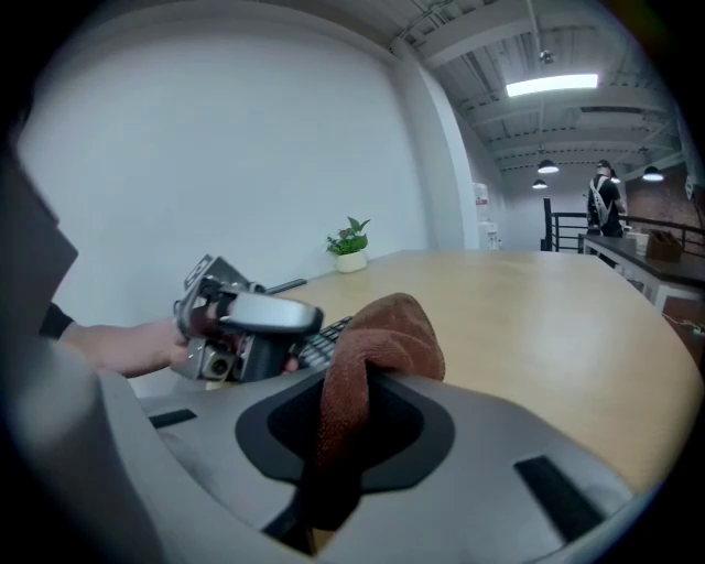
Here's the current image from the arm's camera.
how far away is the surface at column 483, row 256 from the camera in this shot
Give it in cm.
approximately 55.5 centimetres
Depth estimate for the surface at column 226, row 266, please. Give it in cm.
approximately 17.3 centimetres
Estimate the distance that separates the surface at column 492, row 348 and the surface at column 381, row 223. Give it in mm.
approximately 913 millimetres
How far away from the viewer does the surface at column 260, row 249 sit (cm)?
approximately 60.7 centimetres
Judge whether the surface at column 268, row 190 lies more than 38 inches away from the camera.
no
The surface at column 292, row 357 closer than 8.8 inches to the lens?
yes
